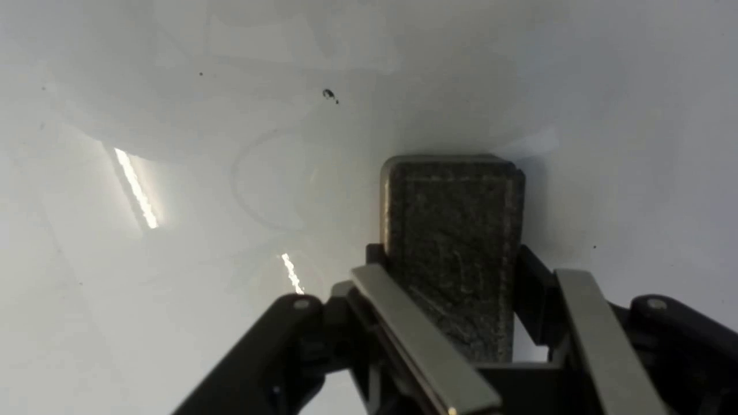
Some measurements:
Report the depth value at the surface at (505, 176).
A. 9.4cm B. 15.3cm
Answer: B.
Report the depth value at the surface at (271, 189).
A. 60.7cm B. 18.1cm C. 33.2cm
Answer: B.
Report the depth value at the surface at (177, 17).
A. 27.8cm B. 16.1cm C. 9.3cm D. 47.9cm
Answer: B.
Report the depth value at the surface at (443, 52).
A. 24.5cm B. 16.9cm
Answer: B.
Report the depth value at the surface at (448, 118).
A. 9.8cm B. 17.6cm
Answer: B.
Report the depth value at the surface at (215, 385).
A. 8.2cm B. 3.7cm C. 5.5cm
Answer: A.
